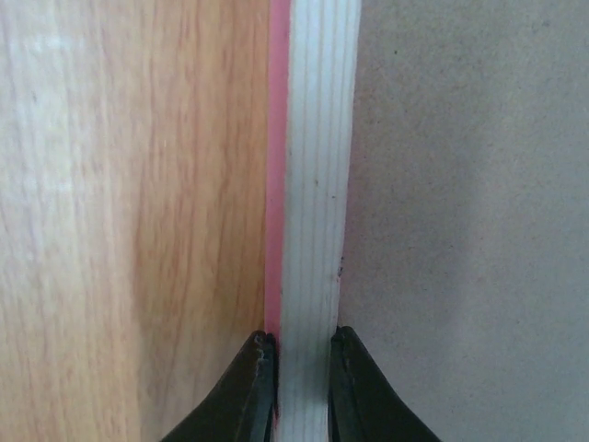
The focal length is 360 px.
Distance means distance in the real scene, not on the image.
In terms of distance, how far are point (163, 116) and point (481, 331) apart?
0.12 meters

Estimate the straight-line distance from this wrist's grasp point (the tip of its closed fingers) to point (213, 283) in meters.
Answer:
0.03

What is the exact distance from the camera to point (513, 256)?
119 mm

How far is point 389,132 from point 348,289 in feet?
0.15

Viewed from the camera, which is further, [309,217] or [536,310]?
[536,310]

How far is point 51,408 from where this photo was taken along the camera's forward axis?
94 millimetres

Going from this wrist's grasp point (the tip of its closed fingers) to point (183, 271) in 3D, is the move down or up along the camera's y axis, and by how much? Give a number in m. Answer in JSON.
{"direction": "up", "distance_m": 0.019}

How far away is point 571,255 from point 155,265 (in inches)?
5.32

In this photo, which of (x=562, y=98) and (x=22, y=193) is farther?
(x=562, y=98)

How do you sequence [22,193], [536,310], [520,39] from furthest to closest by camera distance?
[536,310], [520,39], [22,193]

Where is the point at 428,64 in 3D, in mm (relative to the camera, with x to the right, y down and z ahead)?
(36, -41, 96)

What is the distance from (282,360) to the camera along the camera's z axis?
0.239 feet

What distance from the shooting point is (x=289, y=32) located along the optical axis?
7.9 centimetres

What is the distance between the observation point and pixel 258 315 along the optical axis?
0.336 feet

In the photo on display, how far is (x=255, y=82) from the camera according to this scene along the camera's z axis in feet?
0.28

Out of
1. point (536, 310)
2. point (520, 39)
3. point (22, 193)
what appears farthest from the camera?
point (536, 310)

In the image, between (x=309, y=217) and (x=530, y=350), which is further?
(x=530, y=350)

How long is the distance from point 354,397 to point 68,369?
0.08 metres

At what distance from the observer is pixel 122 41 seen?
76 millimetres

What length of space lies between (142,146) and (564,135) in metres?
0.12

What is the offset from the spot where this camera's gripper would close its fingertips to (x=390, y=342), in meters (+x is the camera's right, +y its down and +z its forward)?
(0.029, 0.006, 0.019)

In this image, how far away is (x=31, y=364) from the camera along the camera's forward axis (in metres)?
0.09

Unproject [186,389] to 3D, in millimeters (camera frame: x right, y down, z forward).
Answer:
(-31, 49, 103)

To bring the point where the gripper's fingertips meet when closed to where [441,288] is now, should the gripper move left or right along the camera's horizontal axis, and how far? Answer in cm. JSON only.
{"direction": "right", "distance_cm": 4.6}

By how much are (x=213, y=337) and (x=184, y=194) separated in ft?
0.14

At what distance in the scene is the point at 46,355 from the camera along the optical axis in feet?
0.29

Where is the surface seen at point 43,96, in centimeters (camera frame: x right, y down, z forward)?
(-5.3, -2.6, 7.5)
